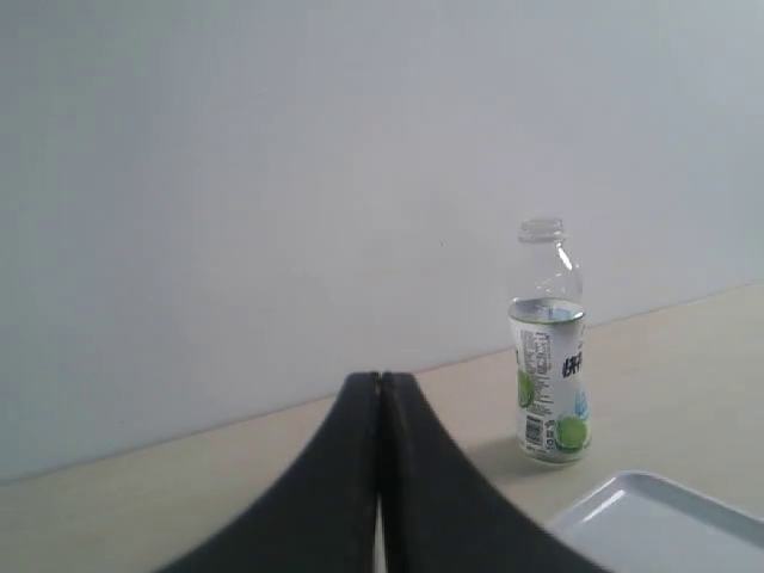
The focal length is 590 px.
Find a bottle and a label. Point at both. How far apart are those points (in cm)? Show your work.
Bottle: at (547, 315), depth ≈ 51.6 cm
Label: at (553, 406), depth ≈ 53.9 cm
Offset across the image ≈ 8.6 cm
Depth offset = 53.9 - 51.6 = 2.3 cm
Distance = √(offset across the image² + depth offset²) = √(8.6² + 2.3²) = 8.9 cm
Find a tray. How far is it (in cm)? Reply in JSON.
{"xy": [640, 524], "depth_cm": 46.1}
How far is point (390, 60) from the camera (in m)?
0.691
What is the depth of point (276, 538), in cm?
6.4
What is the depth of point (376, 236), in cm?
72.8
